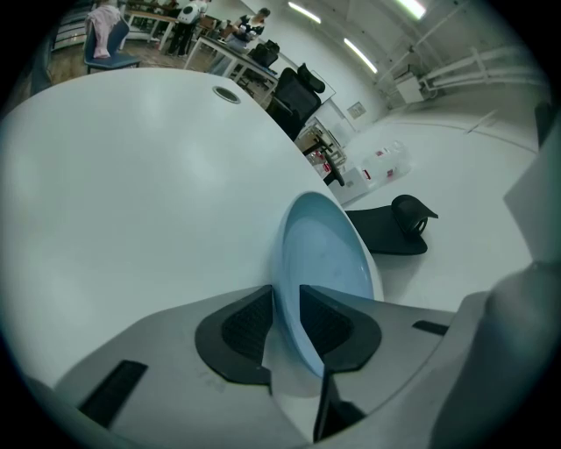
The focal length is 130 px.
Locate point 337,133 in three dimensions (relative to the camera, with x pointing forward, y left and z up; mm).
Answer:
(2244, -1053, 1771)

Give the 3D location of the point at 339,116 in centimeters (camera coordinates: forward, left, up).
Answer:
(374.8, -197.1, 378.1)

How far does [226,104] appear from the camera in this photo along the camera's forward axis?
0.182 metres

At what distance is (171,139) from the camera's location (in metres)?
0.096

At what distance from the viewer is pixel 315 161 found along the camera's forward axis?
6.181ft

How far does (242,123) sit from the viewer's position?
7.55 inches

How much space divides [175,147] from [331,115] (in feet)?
18.297

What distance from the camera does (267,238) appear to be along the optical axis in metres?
0.137

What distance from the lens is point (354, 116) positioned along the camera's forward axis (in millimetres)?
3603

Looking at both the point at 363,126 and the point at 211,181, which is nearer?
the point at 211,181

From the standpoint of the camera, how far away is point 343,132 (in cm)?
221.5

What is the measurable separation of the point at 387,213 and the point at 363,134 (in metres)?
3.650

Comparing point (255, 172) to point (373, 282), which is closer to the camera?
point (255, 172)

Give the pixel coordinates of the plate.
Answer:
[324, 255]

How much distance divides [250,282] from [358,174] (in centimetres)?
127.0

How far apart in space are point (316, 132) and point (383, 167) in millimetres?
4286

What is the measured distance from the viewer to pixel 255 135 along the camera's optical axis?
0.669 ft

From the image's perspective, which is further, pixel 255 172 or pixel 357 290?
pixel 357 290
